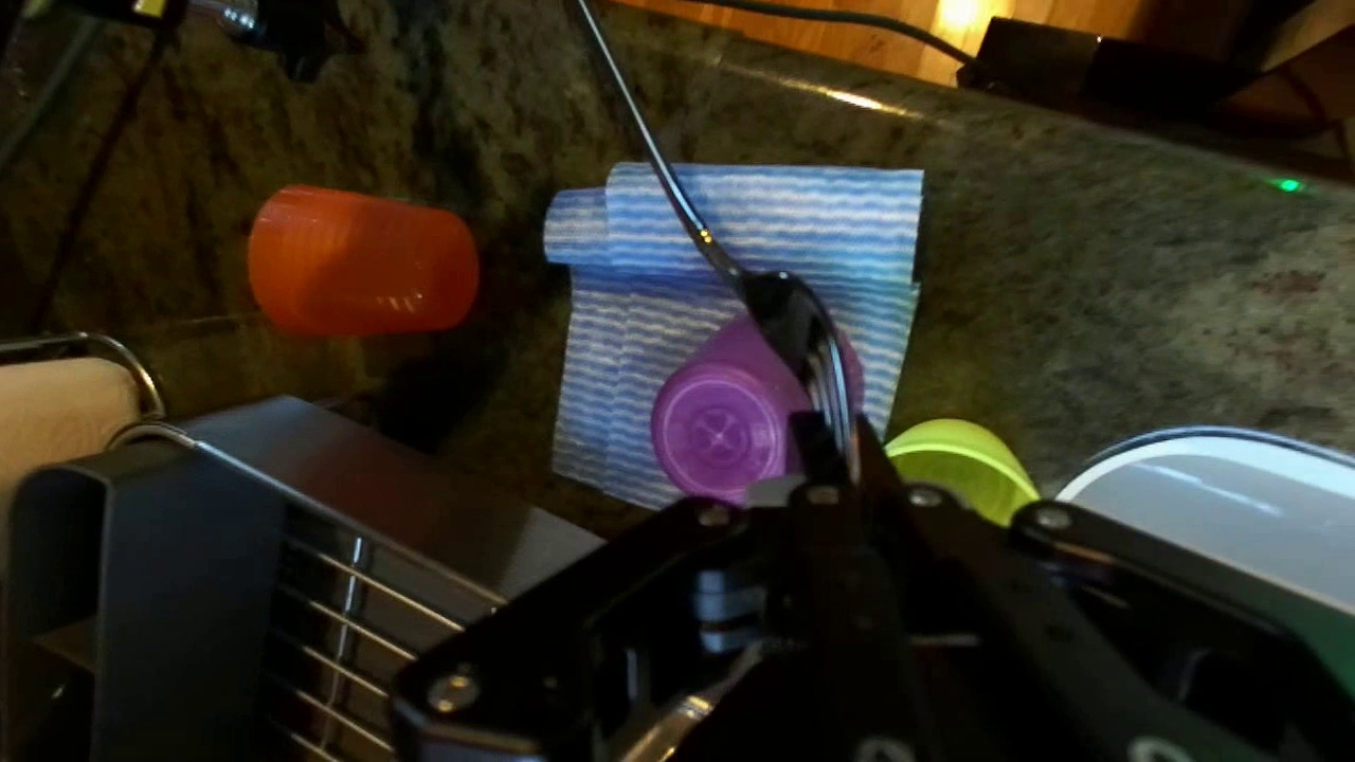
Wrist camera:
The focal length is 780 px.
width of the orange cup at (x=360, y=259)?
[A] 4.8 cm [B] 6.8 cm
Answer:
B
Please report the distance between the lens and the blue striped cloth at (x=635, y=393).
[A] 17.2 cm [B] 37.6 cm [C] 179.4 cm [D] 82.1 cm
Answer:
B
